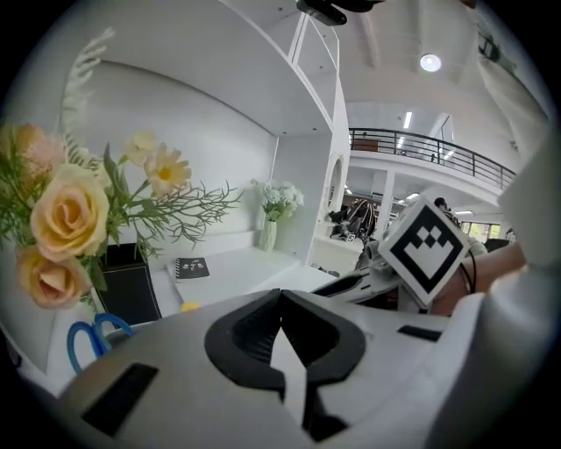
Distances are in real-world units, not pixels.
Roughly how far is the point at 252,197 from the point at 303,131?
0.325 m

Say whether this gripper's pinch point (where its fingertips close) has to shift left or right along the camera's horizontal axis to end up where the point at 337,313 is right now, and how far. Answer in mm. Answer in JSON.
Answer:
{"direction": "right", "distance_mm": 25}

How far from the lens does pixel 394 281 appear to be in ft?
0.271

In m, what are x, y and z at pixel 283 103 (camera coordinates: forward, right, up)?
(0.298, 0.009, 0.341)

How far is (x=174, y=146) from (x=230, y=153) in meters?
0.172

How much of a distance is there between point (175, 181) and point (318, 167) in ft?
1.499

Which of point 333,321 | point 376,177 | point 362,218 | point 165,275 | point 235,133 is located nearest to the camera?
point 333,321

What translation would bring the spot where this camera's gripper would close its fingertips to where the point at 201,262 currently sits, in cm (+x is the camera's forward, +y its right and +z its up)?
(22.2, -23.0, -5.4)

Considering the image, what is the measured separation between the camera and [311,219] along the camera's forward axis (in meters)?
0.472

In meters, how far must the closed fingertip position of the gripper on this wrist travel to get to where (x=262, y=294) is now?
0.026

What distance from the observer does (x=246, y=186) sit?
0.479 meters

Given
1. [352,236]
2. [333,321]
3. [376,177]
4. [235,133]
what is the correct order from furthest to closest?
1. [376,177]
2. [352,236]
3. [235,133]
4. [333,321]

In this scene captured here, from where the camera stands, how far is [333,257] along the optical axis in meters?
0.958

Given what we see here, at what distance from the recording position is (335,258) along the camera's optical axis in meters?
0.951

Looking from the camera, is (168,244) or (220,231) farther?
(220,231)

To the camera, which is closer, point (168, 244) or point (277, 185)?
point (168, 244)

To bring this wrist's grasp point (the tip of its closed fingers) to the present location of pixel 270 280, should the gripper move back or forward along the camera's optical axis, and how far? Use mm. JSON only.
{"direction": "forward", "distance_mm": 243}

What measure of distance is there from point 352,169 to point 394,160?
1274 millimetres

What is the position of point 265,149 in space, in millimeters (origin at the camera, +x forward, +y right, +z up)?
(496, -63, 306)

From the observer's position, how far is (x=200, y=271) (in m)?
0.295

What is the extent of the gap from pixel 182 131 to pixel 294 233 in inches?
19.23

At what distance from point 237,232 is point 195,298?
292 mm

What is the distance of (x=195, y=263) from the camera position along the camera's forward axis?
0.320m

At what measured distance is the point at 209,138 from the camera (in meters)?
0.317

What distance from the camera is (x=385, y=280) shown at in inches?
3.74

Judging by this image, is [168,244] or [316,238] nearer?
[168,244]

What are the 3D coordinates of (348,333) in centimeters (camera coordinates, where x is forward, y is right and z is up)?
(4.7, 3.1, -5.1)
